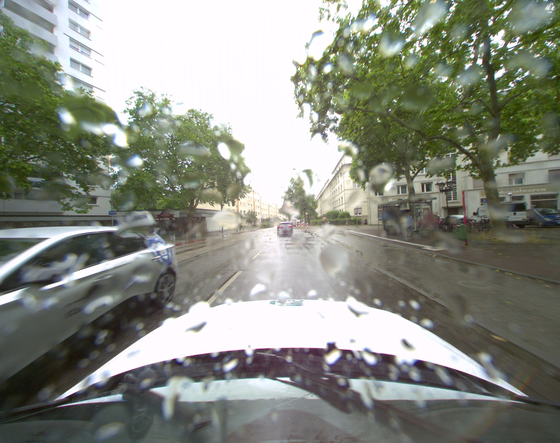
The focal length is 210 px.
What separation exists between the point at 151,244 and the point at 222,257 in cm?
564

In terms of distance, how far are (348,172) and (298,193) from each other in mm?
45228

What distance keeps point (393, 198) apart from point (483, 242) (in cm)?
2779

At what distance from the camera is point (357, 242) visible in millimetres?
13996

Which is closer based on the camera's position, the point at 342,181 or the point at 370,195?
the point at 370,195

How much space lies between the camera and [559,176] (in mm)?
27468

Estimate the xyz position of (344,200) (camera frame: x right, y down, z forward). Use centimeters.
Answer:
(1411, -460, 4908)

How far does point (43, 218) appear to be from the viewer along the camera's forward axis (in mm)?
25389

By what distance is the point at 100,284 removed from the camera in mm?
2543

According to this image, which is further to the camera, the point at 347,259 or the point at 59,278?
the point at 347,259

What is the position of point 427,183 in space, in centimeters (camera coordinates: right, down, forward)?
(2304, -589, 3374)

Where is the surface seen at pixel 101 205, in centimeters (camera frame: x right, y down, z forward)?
(-2804, -230, 3212)

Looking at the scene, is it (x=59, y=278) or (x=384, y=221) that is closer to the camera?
(x=59, y=278)

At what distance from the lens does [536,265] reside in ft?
18.7

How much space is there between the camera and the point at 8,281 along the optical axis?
5.80 feet

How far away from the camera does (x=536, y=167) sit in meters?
28.2

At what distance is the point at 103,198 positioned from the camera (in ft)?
106

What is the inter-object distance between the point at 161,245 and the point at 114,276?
54.1 inches

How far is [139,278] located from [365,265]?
253 inches

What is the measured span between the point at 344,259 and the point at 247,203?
233 feet

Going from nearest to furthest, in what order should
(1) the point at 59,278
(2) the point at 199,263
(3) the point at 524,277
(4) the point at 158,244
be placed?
(1) the point at 59,278, (4) the point at 158,244, (3) the point at 524,277, (2) the point at 199,263

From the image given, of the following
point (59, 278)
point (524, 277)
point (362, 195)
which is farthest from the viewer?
point (362, 195)

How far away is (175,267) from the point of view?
13.4 ft
